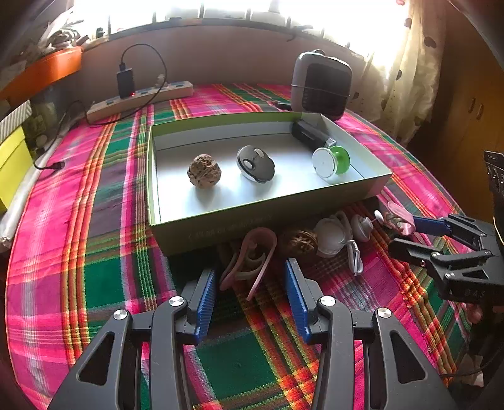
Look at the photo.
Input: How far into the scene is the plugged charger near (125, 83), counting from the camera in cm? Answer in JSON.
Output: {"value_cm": 28.1}
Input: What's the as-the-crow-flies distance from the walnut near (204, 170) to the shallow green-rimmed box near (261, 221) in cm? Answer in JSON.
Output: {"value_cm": 6.3}
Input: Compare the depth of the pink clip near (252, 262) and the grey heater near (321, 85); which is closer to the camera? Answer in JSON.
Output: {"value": "pink clip"}
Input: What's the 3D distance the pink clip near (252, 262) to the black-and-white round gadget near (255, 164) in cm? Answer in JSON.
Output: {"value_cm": 9.1}
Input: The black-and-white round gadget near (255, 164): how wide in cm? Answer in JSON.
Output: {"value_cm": 4.1}
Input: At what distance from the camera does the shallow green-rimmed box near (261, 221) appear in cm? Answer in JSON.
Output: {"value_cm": 13.5}
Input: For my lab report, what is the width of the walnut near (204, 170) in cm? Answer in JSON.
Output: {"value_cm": 2.7}
